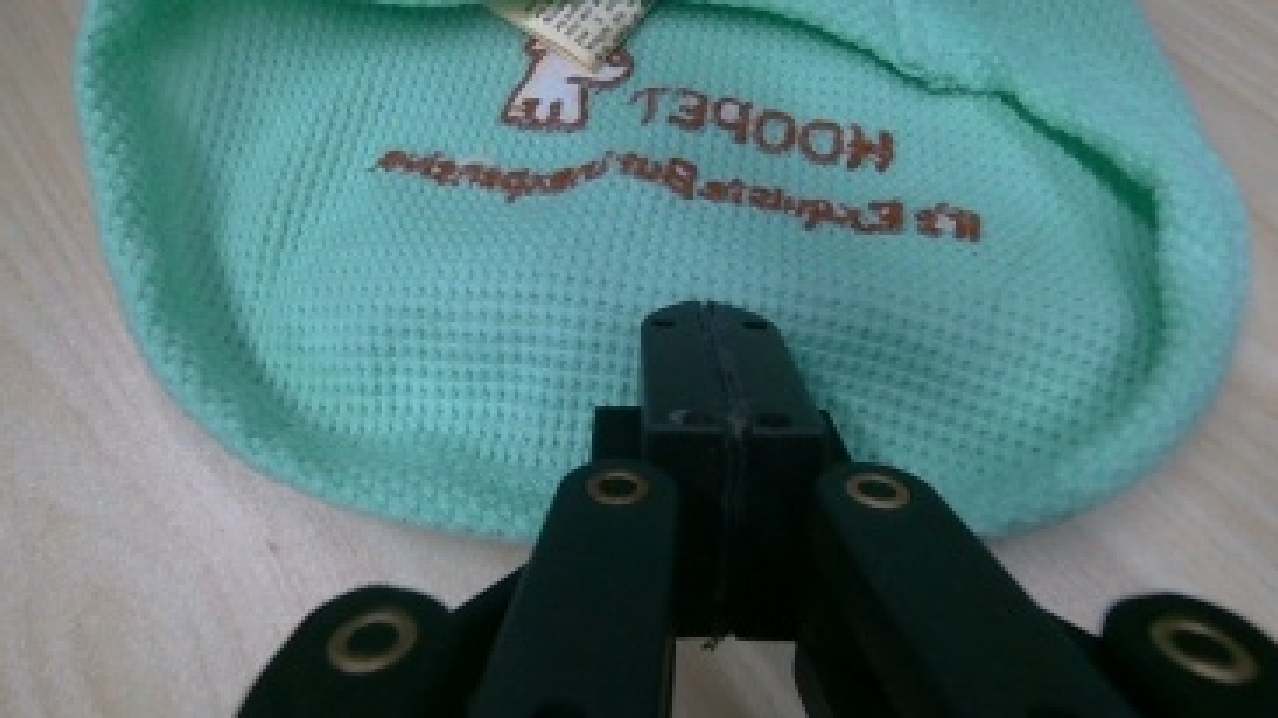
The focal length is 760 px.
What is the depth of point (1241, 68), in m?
0.135
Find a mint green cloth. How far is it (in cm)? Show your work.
Location: (887, 159)
Edge pixels: (99, 211), (1241, 211)
Apparent size = 1241 - 99 = 1142 px
Real size ≈ 16.9 cm
Distance from the camera = focal length × real size / apparent size = 760 × 16.9 / 1142 = 11.2 cm
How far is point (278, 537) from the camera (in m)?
0.110
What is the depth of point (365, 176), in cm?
11.3
